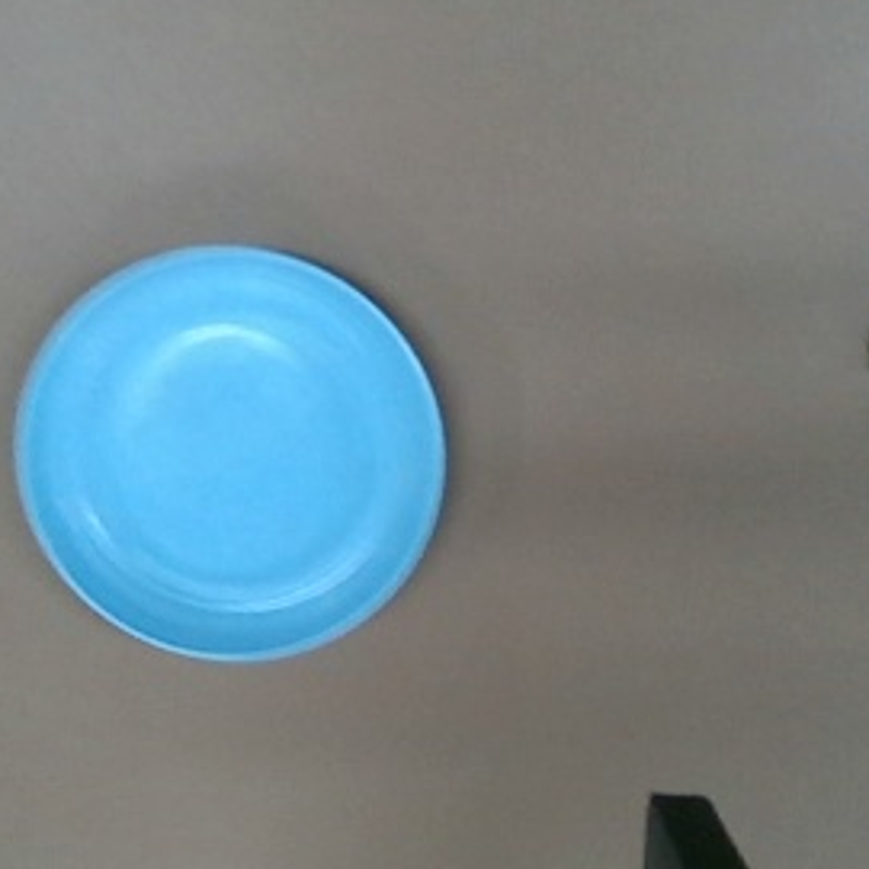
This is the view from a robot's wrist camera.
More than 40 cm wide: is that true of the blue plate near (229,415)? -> no
